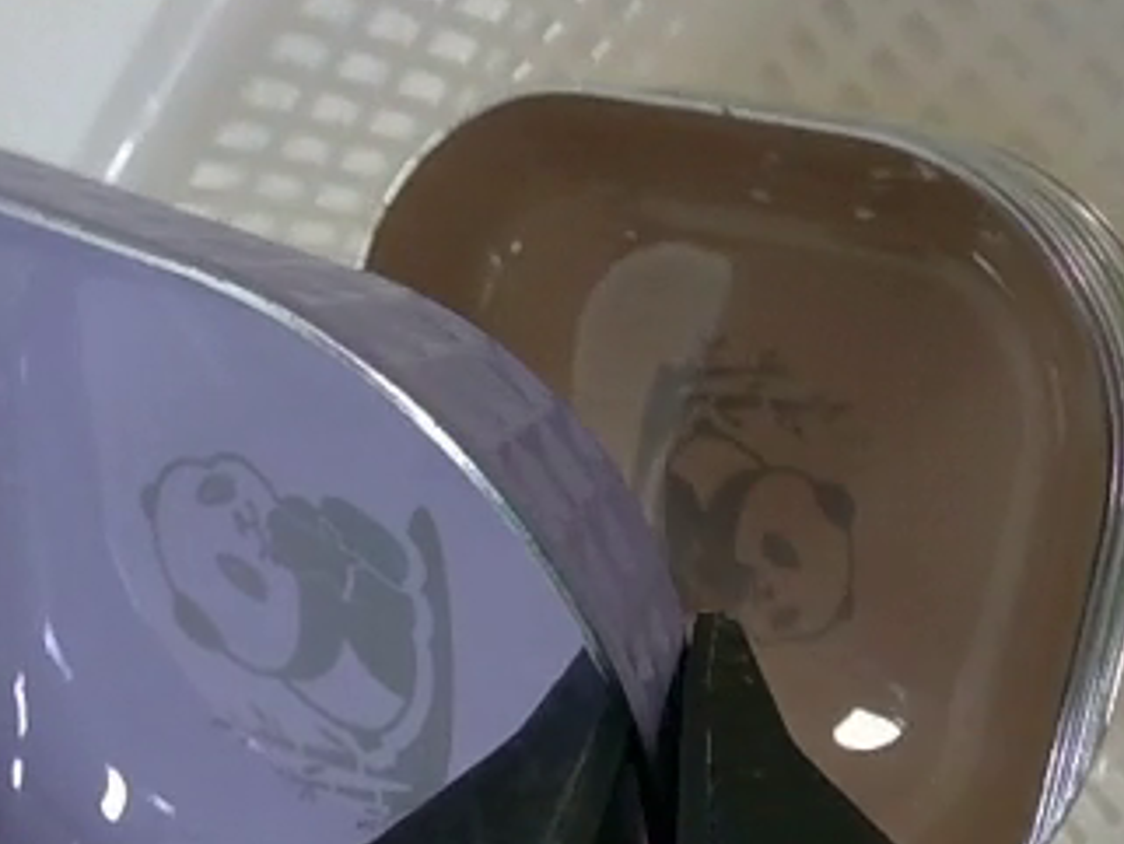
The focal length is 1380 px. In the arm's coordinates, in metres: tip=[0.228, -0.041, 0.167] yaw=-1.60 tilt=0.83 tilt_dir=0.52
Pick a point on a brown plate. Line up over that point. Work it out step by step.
Brown plate: pixel (870, 485)
Where the gripper would land: (992, 484)
Offset right in the image: about -0.023 m
Offset up in the image: about -0.002 m
Image right, in the arm's axes = (cos(yaw), sin(yaw)) = (cos(-1.60), sin(-1.60)) = (-0.029, -1.000)
Image up, in the arm's axes = (-sin(yaw), cos(yaw)) = (1.000, -0.029)
Move = offset right * image right + offset up * image up = -0.023 * (-0.029, -1.000) + (-0.002) * (1.000, -0.029) = (-0.001, 0.023) m
New position = tip + move = (0.228, -0.041) + (-0.001, 0.023) = (0.227, -0.018) m
Length of the move = sqrt((-0.001)^2 + 0.023^2) = 0.023 m
Lined up to begin with (within 0.02 m)? 0.023 >= 0.02, so no
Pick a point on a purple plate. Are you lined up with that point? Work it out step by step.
Purple plate: pixel (29, 520)
Where the gripper would land: (992, 484)
Offset right in the image: about -0.098 m
Offset up in the image: about 0.005 m (measured in the arm's xy plane; from this camera angle, the point appears below the landing spot)
Image right, in the arm's axes = (cos(yaw), sin(yaw)) = (cos(-1.60), sin(-1.60)) = (-0.029, -1.000)
Image up, in the arm's axes = (-sin(yaw), cos(yaw)) = (1.000, -0.029)
Move = offset right * image right + offset up * image up = -0.098 * (-0.029, -1.000) + 0.005 * (1.000, -0.029) = (0.008, 0.098) m
New position = tip + move = (0.228, -0.041) + (0.008, 0.098) = (0.236, 0.057) m
Length of the move = sqrt(0.008^2 + 0.098^2) = 0.098 m
Lined up (within 0.02 m)? 0.098 >= 0.02, so no
